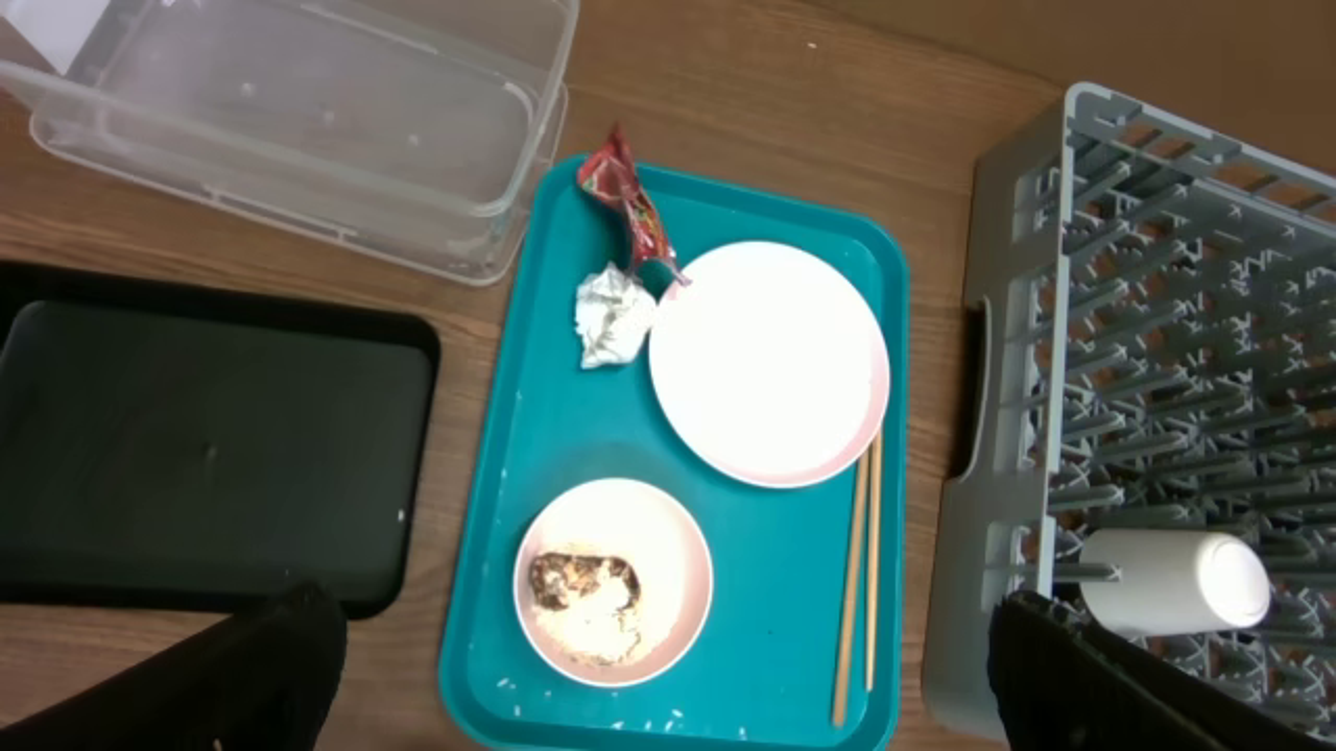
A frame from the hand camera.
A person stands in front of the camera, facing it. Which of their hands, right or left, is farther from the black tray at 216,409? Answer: left
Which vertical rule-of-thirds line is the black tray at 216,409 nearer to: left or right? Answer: left
